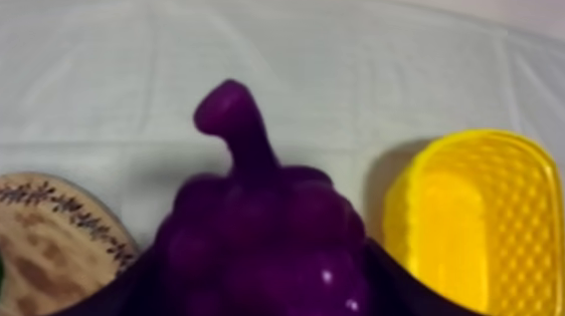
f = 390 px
farther from camera (the spot at x=475, y=22 vs the basket at x=477, y=226): the spot at x=475, y=22
greater camera distance (the spot at x=42, y=213, the spot at x=361, y=64): the spot at x=361, y=64
estimated depth of the spot at x=243, y=48: 41 centimeters
closer to viewer the spot at x=118, y=124 vs the spot at x=453, y=76: the spot at x=118, y=124
